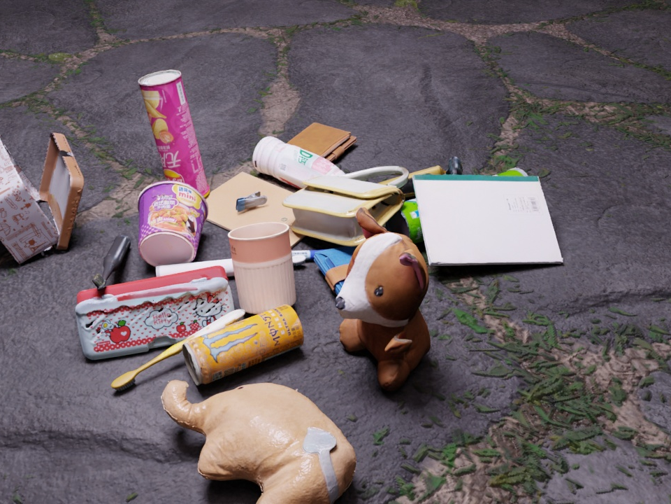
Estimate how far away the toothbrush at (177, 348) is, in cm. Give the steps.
Edge pixels: (112, 388), (242, 310)
Physical span across the view ≈ 19.2 cm
Span in pixels = √((242 − 112)² + (388 − 310)²) = 152 px
Focal length ≈ 640 px
Distance from the camera = focal length × physical span ÷ span in pixels = 640 × 19.2 ÷ 152 = 80.8 cm
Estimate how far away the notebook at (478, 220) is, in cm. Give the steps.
Edge pixels: (420, 221), (551, 218)
Physical span across the view ≈ 19.6 cm
Span in pixels = √((551 − 420)² + (221 − 218)²) = 131 px
Distance from the camera = focal length × physical span ÷ span in pixels = 640 × 19.6 ÷ 131 = 95.8 cm
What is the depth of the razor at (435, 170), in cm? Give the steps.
Edge pixels: (401, 189), (461, 161)
Physical span across the view ≈ 11.2 cm
Span in pixels = √((461 − 401)² + (189 − 161)²) = 66 px
Distance from the camera = focal length × physical span ÷ span in pixels = 640 × 11.2 ÷ 66 = 108.6 cm
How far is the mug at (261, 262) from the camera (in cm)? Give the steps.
Edge pixels: (255, 223), (269, 310)
Physical span across the view ≈ 12.0 cm
Span in pixels = √((269 − 255)² + (310 − 223)²) = 88 px
Distance from the camera = focal length × physical span ÷ span in pixels = 640 × 12.0 ÷ 88 = 87.3 cm
